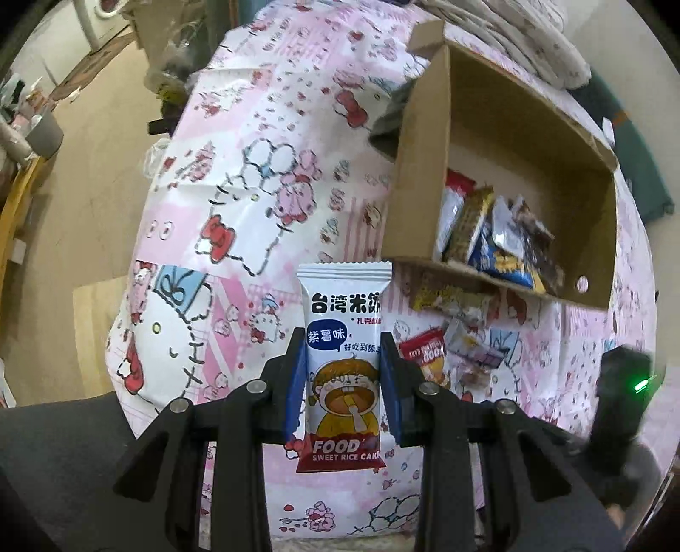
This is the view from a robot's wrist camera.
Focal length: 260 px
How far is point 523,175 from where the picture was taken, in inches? 10.3 inches
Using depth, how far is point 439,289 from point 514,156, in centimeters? 21.3 centimeters
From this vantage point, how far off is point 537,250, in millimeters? 240 millimeters
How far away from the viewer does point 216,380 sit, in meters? 0.178 meters
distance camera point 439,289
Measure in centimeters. 22.9 centimeters
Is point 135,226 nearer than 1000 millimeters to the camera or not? Yes
